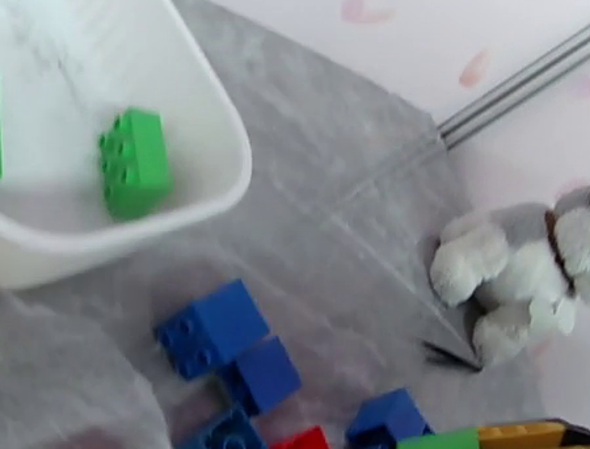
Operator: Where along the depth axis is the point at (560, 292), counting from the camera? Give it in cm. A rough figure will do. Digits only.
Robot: 47
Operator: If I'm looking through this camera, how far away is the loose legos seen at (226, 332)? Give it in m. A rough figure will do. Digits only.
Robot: 0.25
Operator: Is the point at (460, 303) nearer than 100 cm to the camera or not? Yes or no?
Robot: yes
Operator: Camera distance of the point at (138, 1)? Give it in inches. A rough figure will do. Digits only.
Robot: 11
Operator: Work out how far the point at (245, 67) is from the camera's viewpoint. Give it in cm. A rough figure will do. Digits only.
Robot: 45
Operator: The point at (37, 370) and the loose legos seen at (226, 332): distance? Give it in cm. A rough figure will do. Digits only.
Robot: 9
